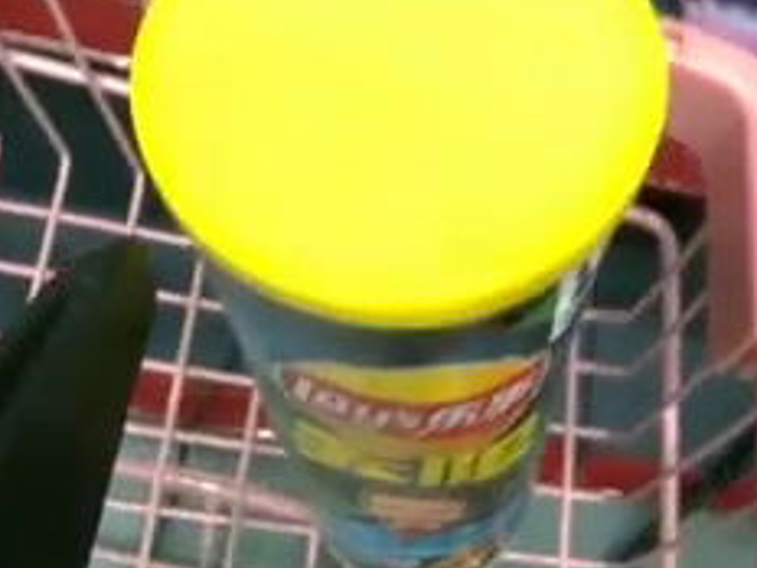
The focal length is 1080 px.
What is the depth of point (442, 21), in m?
0.142
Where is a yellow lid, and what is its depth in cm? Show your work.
Location: (402, 63)
Edges: (132, 96), (667, 96)
Span in pixels = 667 - 132 = 535 px
Real span ≈ 6.9 cm
Depth = focal length × real span / span in pixels = 1080 × 6.9 / 535 = 13.9 cm
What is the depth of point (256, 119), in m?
0.136
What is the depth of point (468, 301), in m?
0.132
